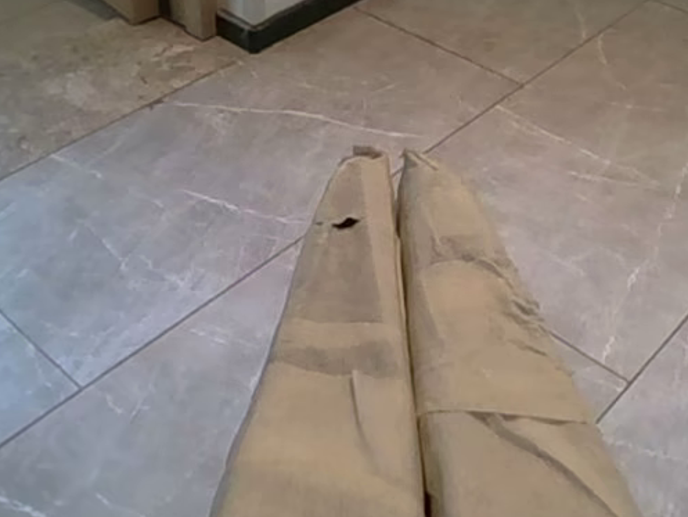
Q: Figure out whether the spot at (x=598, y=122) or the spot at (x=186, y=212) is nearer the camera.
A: the spot at (x=186, y=212)
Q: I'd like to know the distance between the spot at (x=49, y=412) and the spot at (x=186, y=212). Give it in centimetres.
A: 34.3 cm
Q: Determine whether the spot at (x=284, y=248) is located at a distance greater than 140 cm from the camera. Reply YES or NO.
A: NO
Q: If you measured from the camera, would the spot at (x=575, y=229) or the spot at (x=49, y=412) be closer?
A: the spot at (x=49, y=412)
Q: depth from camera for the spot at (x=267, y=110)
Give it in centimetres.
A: 135.2 cm
